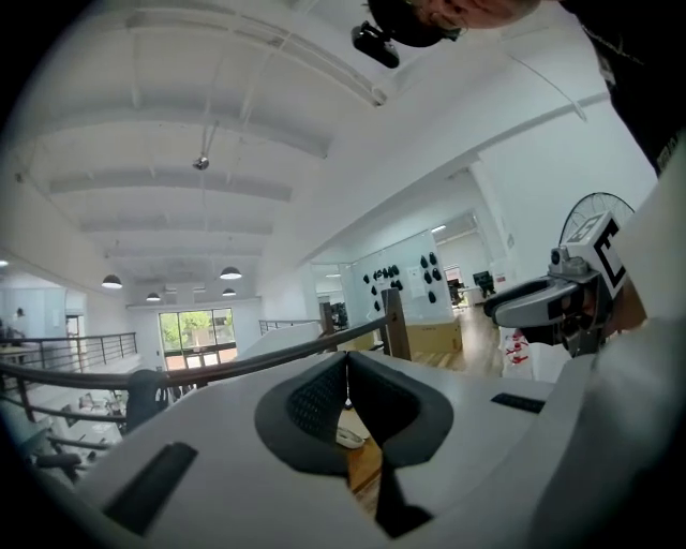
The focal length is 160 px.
Okay, the point at (461,314) versus the point at (354,332): which one's closer to the camera?
The point at (354,332).
Okay, the point at (307,131) versus the point at (210,297): which one's closer to the camera?
The point at (307,131).
Okay, the point at (326,172) versus the point at (434,291): which one's closer to the camera?
The point at (326,172).
Report the depth value at the point at (276,193).
Roughly 10.2 ft.
